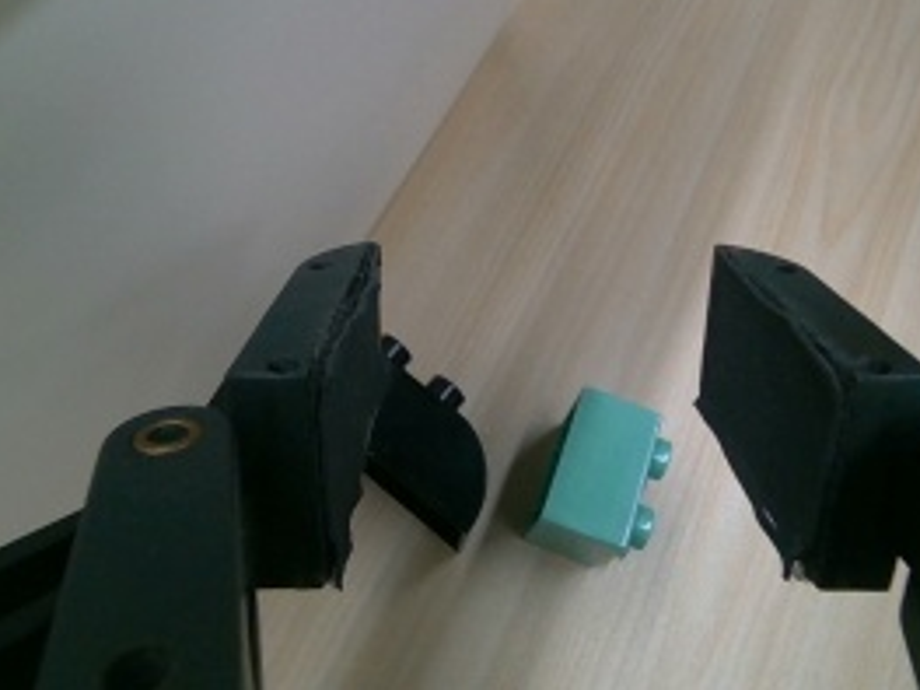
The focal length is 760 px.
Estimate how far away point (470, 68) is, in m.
0.24
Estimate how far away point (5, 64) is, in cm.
7.3
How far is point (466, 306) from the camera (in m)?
0.21
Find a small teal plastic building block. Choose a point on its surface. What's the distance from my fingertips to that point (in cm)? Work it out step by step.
Where the fingertips would meet: pixel (547, 320), depth ≈ 11.4 cm
Small teal plastic building block: pixel (613, 453), depth ≈ 16.6 cm
Ahead = object depth - fingertip depth = 16.6 - 11.4 = 5.2 cm
Right of the fingertips ≈ 1.9 cm
Down from the fingertips ≈ 3.3 cm
Straight-line distance = √(ahead² + right² + down²) = √(5.2² + 1.9² + 3.3²) = 6.4 cm
